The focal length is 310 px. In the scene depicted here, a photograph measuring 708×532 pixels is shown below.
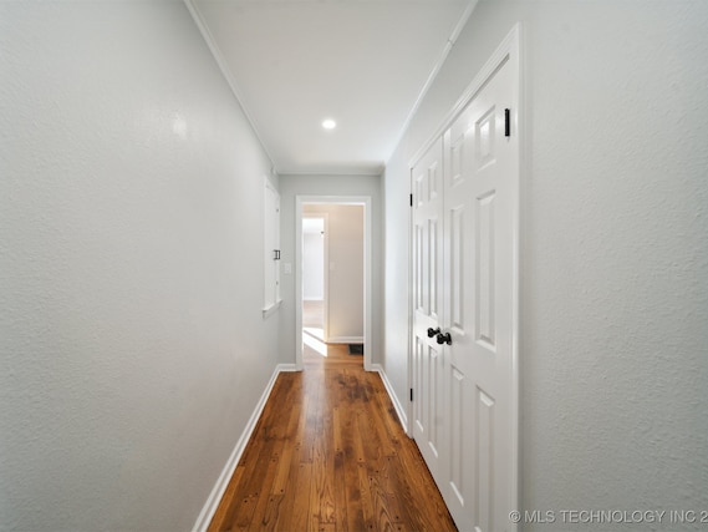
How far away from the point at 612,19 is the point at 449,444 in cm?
169

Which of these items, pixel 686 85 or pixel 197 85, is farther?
pixel 197 85

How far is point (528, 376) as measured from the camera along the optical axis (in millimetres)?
979

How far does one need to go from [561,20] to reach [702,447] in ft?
3.22

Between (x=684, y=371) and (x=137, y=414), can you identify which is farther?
(x=137, y=414)

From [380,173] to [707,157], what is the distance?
3.30m

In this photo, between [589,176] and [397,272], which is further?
[397,272]

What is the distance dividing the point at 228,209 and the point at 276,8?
1.02 m

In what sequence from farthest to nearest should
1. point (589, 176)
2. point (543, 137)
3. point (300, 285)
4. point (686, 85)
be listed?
1. point (300, 285)
2. point (543, 137)
3. point (589, 176)
4. point (686, 85)

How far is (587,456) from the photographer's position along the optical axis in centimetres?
77

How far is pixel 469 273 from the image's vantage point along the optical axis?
1.35m

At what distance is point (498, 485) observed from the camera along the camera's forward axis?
1152 mm

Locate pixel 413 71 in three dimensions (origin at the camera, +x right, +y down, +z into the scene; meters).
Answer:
(0.33, -1.11, 1.79)

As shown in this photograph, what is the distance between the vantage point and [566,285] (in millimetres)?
824

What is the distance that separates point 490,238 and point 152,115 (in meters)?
1.27

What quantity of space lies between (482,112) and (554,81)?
14.8 inches

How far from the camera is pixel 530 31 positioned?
95cm

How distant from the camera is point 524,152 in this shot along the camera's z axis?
3.20ft

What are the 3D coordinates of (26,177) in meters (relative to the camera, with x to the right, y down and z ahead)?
(-0.65, -0.17, 0.58)

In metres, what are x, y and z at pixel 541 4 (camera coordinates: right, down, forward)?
(0.53, -0.74, 0.90)

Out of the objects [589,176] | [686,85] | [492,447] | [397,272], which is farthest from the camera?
[397,272]

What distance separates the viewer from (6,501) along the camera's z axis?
543 millimetres

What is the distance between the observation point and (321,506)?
5.30 feet
